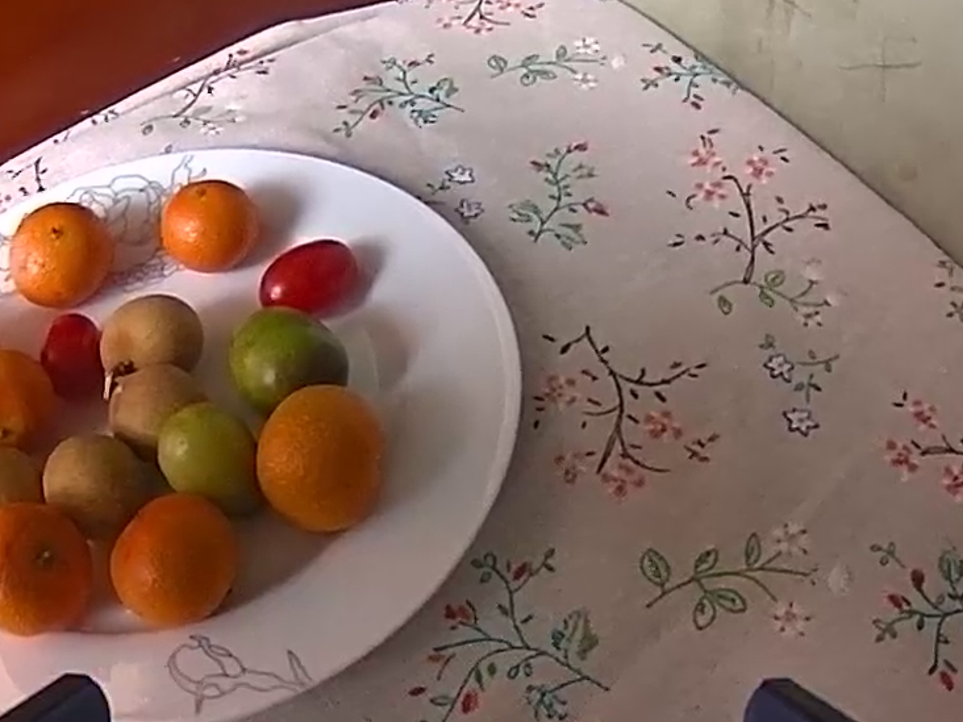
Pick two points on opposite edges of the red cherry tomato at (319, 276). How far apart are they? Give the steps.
Physical span ≈ 2.6 cm
Opposite edges: (267, 267), (356, 283)
Apparent span = √((356 − 267)² + (283 − 267)²) = 90 px
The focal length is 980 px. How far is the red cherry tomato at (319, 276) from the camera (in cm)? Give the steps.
Depth = focal length × physical span ÷ apparent span = 980 × 2.6 ÷ 90 = 28.3 cm
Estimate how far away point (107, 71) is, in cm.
35.3
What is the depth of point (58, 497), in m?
0.231
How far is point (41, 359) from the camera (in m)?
0.269
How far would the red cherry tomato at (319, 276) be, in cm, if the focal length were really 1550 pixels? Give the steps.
Depth = focal length × physical span ÷ apparent span = 1550 × 2.6 ÷ 90 = 44.8 cm
